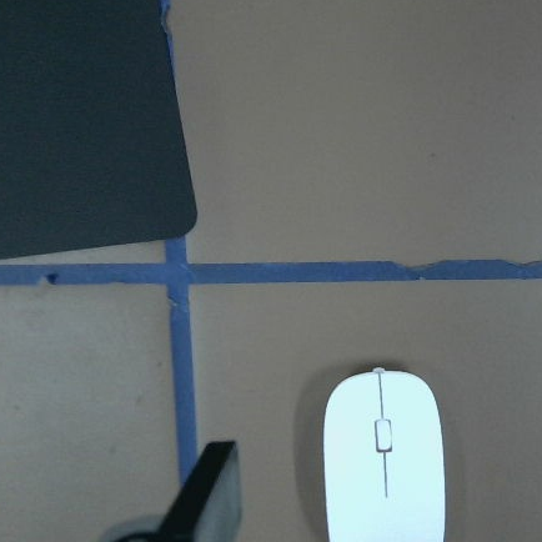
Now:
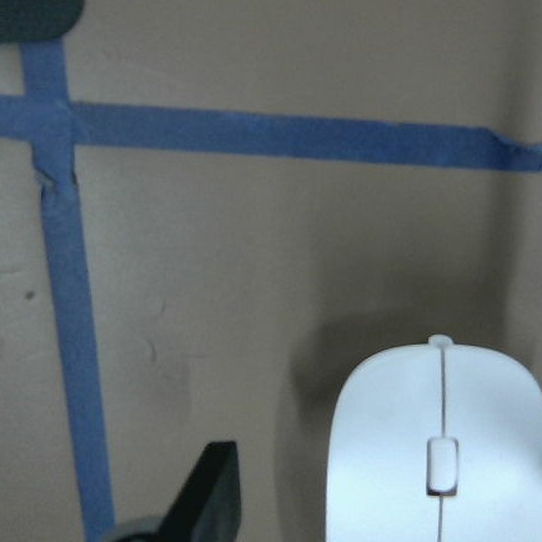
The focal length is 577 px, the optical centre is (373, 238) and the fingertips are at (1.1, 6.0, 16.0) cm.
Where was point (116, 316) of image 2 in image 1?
[206, 373]
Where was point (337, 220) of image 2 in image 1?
[321, 312]
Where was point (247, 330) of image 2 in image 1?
[278, 374]
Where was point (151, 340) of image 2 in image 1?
[224, 385]
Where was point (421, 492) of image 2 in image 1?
[373, 450]
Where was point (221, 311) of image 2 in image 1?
[263, 365]
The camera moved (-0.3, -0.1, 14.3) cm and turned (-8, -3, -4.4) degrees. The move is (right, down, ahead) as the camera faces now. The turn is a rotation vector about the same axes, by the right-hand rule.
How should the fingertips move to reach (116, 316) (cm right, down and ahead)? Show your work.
Match in image 1: (206, 373)
Lens distortion: small
Corrected for the turn = (206, 373) rotated by (8, 3, 4.4) degrees = (235, 277)
Shift in x = 235 - 116 = 119 px
Pixels from centre = 235 - 373 = -138 px
Depth = (focal length * move right - pixels from centre * move ahead) / shift = (577 * (-0.3) - (-138) * 14.3) / 119 = (-173.1 - (-1973.4)) / 119 = 1800.3 / 119 = 15.1 cm
Right of the camera = (x - centre x) * depth / focal length = (116 - 373) * 15.1 / 577 = -6.7 cm
Down from the camera = (y - centre y) * depth / focal length = (316 - 238) * 15.1 / 577 = 2.0 cm
From the fingertips = (right, down, depth) - fingertips = (-6.7, 2.0, 15.1) - (1.1, 6.0, 16.0) = (-7.8, -4.0, -0.9) cm
Is that point where the fingertips would close? no
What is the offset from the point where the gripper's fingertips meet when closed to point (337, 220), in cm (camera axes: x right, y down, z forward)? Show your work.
Match in image 1: (321, 312)
Lens distortion: small
Corrected for the turn = (321, 312) rotated by (8, 3, 4.4) degrees = (349, 228)
Shift in x = 349 - 337 = 12 px
Pixels from centre = 349 - 373 = -24 px
Depth = (focal length * move right - pixels from centre * move ahead) / shift = (577 * (-0.3) - (-24) * 14.3) / 12 = (-173.1 - (-343.2)) / 12 = 170.1 / 12 = 14.2 cm
Right of the camera = (x - centre x) * depth / focal length = (337 - 373) * 14.2 / 577 = -0.9 cm
Down from the camera = (y - centre y) * depth / focal length = (220 - 238) * 14.2 / 577 = -0.4 cm
From the fingertips = (right, down, depth) - fingertips = (-0.9, -0.4, 14.2) - (1.1, 6.0, 16.0) = (-2.0, -6.4, -1.8) cm
Is that point where the fingertips would close? no
